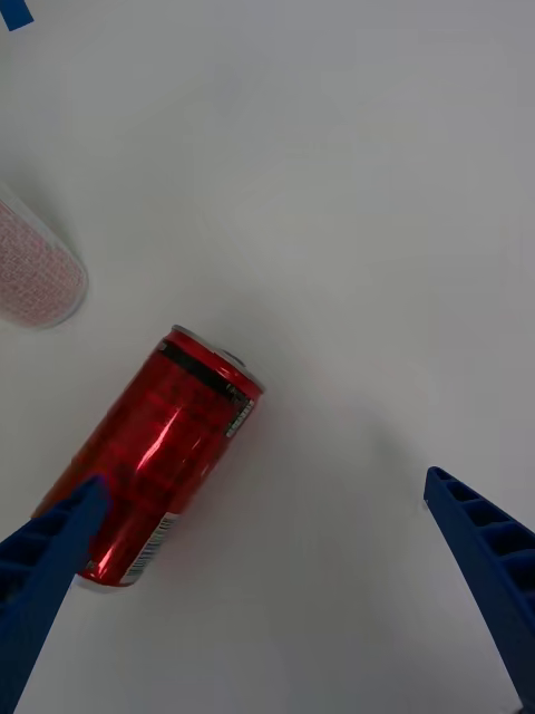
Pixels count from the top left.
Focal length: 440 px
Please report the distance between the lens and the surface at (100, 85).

284 mm.

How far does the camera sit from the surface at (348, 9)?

285 mm.

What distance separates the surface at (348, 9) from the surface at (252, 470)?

299 mm.

